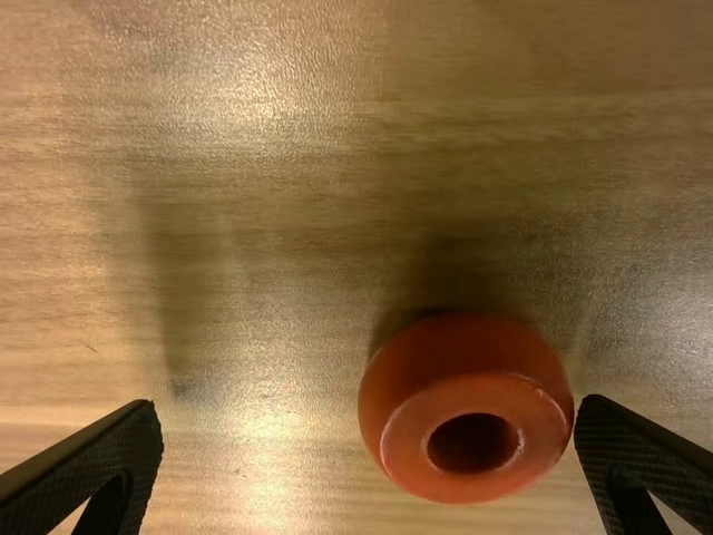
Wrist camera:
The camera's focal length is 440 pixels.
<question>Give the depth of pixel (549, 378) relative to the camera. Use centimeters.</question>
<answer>7.9cm from the camera.</answer>
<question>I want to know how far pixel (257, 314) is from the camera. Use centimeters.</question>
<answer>I'd estimate 9.3cm.</answer>
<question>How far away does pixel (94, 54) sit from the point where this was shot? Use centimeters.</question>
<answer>Maybe 6.9cm.</answer>
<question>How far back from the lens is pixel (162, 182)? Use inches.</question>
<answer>Approximately 3.1in.</answer>
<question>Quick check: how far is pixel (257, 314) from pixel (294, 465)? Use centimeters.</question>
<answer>4.9cm</answer>
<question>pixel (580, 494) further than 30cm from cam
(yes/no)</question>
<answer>No.</answer>
